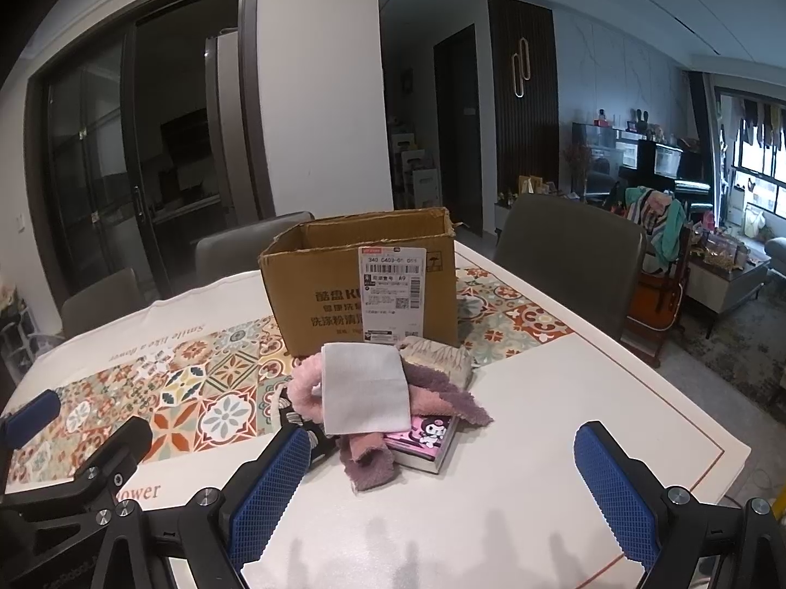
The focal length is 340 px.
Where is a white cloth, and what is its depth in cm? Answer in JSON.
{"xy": [365, 389], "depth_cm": 27.7}
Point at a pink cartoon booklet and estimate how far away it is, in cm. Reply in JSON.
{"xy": [419, 448], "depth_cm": 26.9}
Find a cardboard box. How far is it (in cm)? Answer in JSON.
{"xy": [310, 266], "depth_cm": 35.3}
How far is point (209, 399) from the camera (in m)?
0.360
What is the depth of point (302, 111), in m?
1.199
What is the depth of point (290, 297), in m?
0.374
